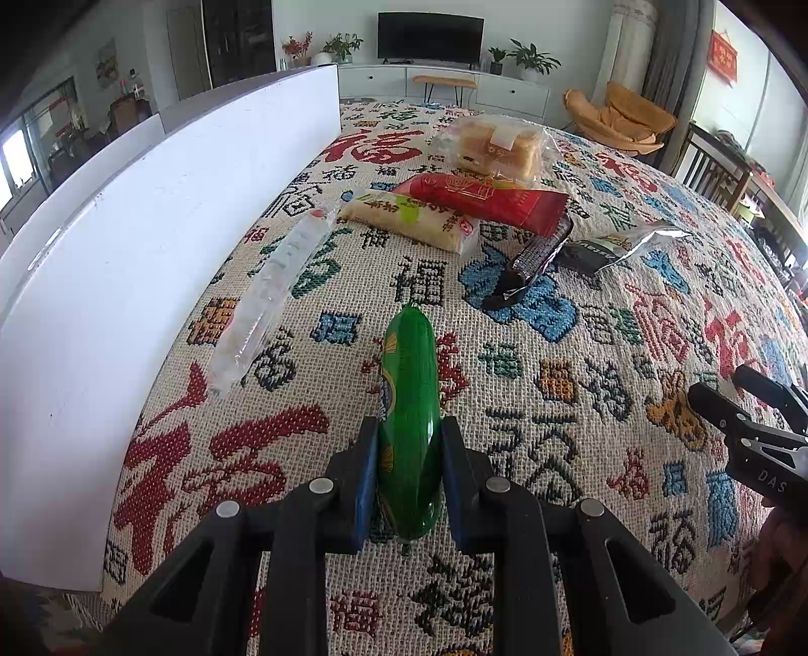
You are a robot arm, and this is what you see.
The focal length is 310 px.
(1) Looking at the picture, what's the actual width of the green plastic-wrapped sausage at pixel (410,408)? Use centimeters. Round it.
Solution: 2
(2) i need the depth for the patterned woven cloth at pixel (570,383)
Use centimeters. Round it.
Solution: 14
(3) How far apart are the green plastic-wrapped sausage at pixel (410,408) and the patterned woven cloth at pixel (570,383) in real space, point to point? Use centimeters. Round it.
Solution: 9
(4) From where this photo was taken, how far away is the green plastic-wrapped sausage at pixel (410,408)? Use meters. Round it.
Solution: 0.11
